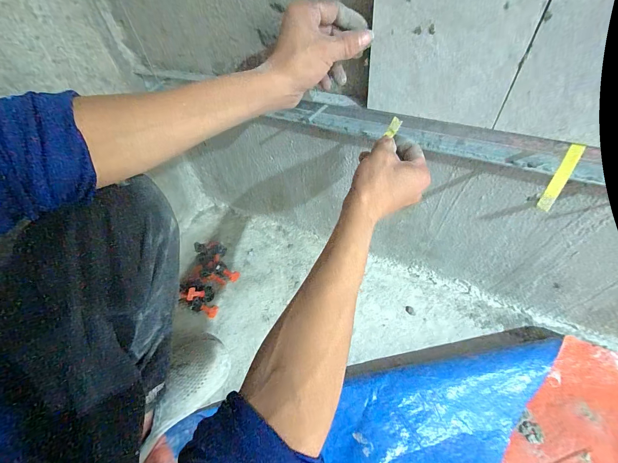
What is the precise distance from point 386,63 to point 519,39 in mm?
125

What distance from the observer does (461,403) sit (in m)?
0.47

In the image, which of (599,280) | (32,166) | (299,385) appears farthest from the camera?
(599,280)

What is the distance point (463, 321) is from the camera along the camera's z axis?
583 mm

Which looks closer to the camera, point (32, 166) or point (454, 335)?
point (32, 166)

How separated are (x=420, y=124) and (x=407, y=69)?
0.07 meters

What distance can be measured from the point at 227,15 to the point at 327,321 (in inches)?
17.16

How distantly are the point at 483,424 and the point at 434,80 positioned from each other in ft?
1.66

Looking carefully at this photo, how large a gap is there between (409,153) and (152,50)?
0.49m

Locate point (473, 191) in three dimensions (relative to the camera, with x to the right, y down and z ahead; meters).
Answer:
(0.243, -0.058, 0.435)

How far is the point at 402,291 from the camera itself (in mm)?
632

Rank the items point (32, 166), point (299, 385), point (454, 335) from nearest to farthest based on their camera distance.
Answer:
point (299, 385)
point (32, 166)
point (454, 335)

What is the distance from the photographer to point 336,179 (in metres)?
0.54

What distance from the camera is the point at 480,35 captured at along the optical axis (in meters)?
0.28

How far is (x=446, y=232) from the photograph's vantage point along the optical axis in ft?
1.71

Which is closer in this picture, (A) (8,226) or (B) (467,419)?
(A) (8,226)

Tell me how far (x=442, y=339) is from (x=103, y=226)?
578 millimetres

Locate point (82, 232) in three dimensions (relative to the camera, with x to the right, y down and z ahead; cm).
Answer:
(-22.0, 0.1, 28.7)

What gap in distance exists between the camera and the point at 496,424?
46.1 cm

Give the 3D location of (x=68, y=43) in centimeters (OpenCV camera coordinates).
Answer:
(-36.9, -28.8, 45.2)

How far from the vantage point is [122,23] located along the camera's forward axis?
0.52 metres

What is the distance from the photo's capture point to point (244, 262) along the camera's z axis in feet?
2.36

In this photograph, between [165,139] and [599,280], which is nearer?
[165,139]
